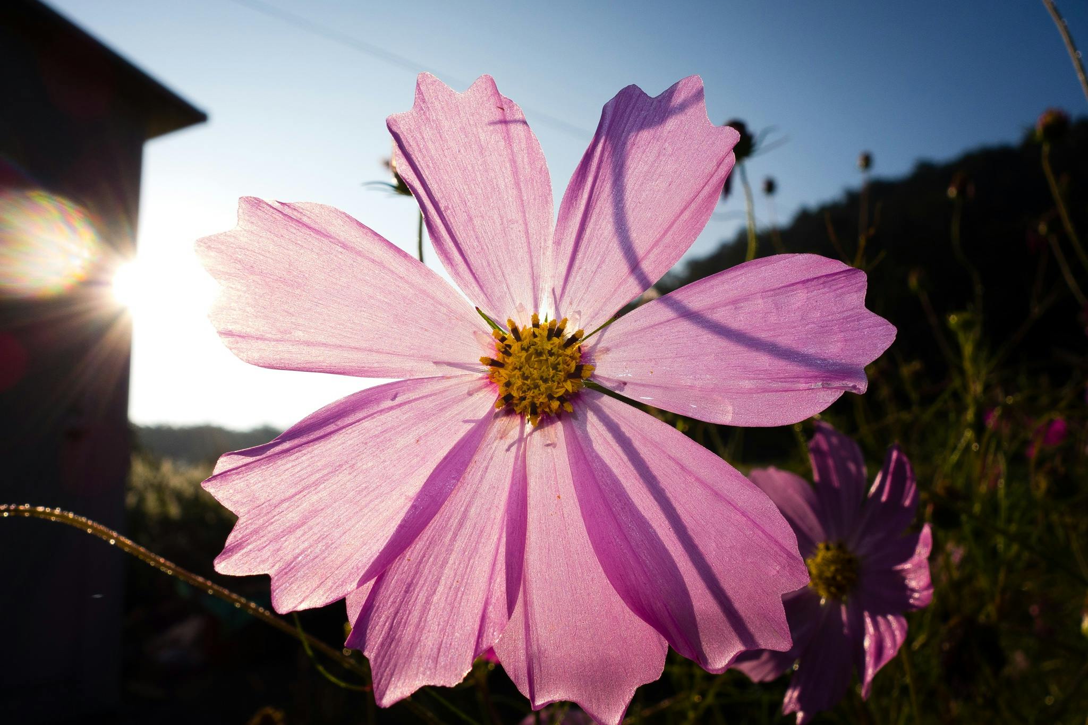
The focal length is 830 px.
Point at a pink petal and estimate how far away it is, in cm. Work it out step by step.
Position in the image: (749, 343)
Endpoints: (596, 367), (886, 322)
Size in the image = √((886 − 596)² + (367 − 322)²) = 293 px
Actual size ≈ 2.8 cm
Distance from the camera = focal length × actual size ÷ size in the image = 830 × 2.8 ÷ 293 = 7.9 cm
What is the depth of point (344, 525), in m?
0.082
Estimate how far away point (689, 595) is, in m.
0.081
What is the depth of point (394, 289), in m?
0.088
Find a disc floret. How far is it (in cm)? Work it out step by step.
Position in the image: (537, 367)
Endpoints: (521, 414), (555, 320)
Size in the image = √((555 − 521)² + (414 − 320)²) = 100 px
Actual size ≈ 1.2 cm
Distance from the camera = focal length × actual size ÷ size in the image = 830 × 1.2 ÷ 100 = 10.0 cm
